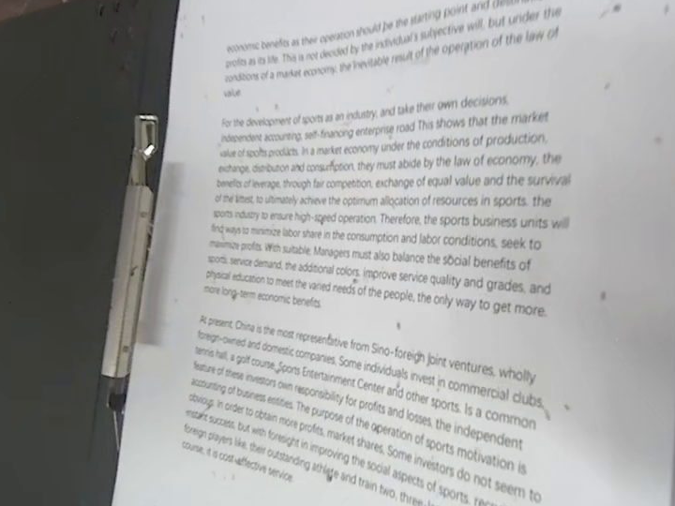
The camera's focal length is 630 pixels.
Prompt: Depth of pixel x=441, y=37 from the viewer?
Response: 197 mm from the camera.

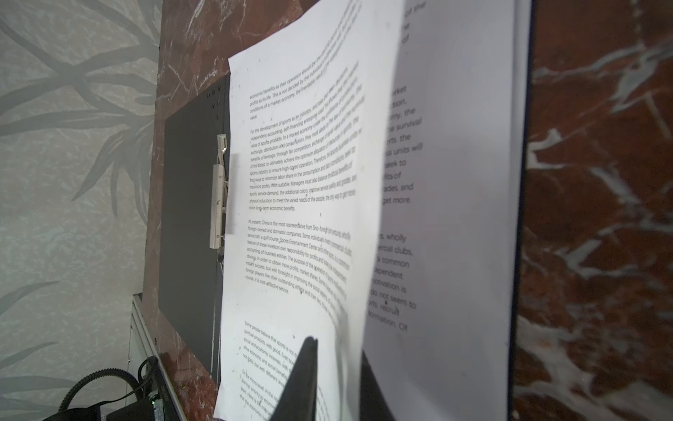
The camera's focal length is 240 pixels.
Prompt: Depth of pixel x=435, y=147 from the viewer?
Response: 102 mm from the camera.

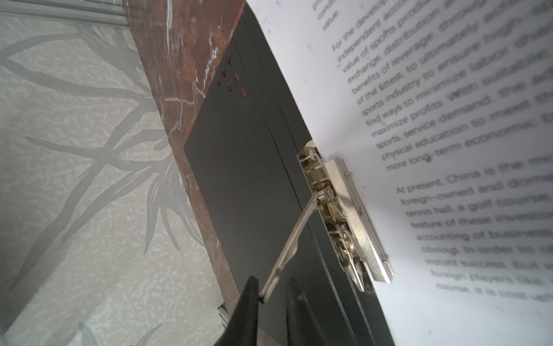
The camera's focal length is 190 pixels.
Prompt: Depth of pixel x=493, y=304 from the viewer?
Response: 77 mm from the camera.

